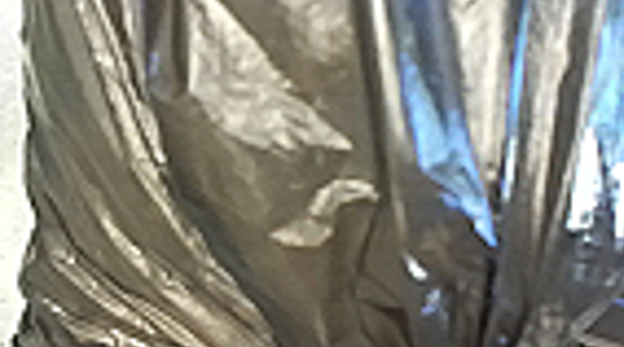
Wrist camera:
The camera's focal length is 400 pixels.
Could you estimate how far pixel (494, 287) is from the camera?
~129 mm

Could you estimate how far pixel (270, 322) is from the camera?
~139 mm

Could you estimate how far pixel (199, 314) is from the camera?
~145 mm

